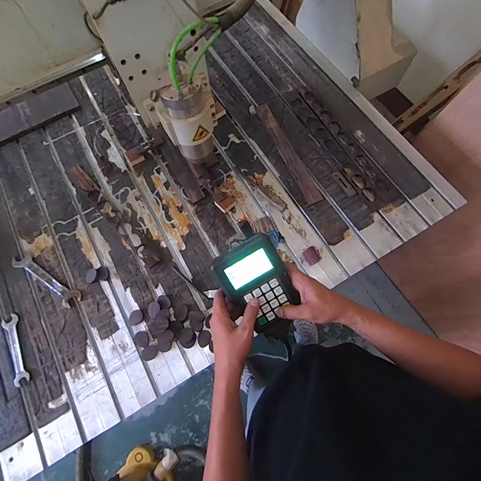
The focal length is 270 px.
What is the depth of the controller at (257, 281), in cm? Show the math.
Opposite edges: (234, 247), (288, 330)
True size across the view: about 16.8 cm
Size in the image = sqrt((288 - 234)^2 + (330 - 247)^2) = 99 px
Depth = focal length * true size / size in the image = 270 * 16.8 / 99 = 45.8 cm
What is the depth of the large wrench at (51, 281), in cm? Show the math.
Opposite edges: (13, 257), (72, 300)
True size across the view: about 21.2 cm
Size in the image = sqrt((72 - 13)^2 + (300 - 257)^2) = 73 px
Depth = focal length * true size / size in the image = 270 * 21.2 / 73 = 78.4 cm
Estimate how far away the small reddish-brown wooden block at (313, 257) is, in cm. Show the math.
Opposite edges: (306, 248), (316, 263)
True size across the view: about 5.2 cm
Size in the image = sqrt((316 - 306)^2 + (263 - 248)^2) = 18 px
Depth = focal length * true size / size in the image = 270 * 5.2 / 18 = 78.0 cm
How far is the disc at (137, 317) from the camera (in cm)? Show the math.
Opposite edges: (136, 309), (136, 325)
True size across the view: about 4.5 cm
Size in the image = 325 - 309 = 16 px
Depth = focal length * true size / size in the image = 270 * 4.5 / 16 = 75.9 cm
